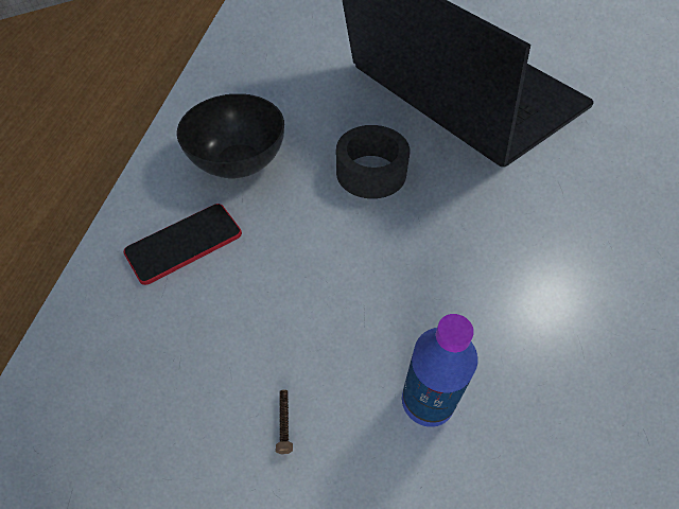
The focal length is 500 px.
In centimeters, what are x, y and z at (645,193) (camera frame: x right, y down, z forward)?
(45.2, -9.0, 74.0)

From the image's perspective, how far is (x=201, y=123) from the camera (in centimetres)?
77.8

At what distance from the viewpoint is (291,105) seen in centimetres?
86.5

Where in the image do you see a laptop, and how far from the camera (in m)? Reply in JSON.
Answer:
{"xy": [460, 73], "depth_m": 0.699}

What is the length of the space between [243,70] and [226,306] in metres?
0.505

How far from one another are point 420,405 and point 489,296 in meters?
0.199

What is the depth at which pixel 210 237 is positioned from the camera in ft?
2.245

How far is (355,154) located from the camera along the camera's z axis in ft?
2.548

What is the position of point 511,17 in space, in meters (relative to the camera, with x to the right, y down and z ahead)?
(0.355, -0.489, 1.033)

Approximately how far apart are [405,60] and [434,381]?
1.763 ft

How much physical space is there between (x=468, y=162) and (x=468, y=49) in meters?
0.181

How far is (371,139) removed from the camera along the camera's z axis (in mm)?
763

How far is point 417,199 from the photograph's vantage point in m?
0.734

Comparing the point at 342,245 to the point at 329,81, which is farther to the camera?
the point at 329,81

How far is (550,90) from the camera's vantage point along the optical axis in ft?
2.847

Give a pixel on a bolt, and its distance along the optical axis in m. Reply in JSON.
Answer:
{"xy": [283, 424], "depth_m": 0.529}

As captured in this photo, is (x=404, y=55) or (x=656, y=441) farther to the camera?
(x=404, y=55)

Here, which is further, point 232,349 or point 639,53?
point 639,53

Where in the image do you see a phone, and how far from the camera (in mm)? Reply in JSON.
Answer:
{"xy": [181, 243], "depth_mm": 678}

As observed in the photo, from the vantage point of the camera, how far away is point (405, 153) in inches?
28.48
